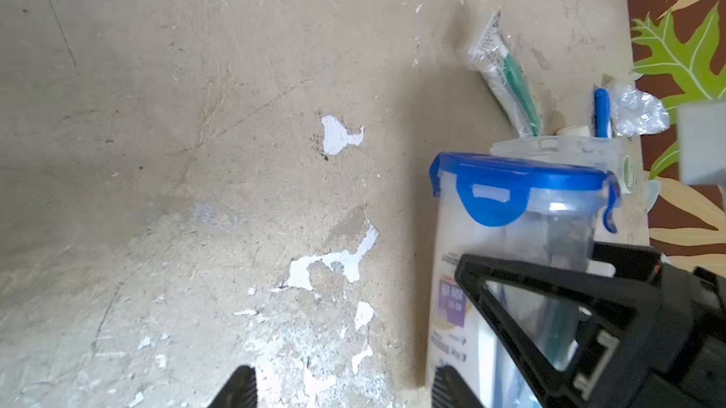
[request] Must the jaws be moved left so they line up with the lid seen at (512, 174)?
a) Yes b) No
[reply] b
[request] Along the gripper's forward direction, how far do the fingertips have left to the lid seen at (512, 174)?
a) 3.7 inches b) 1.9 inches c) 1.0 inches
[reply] a
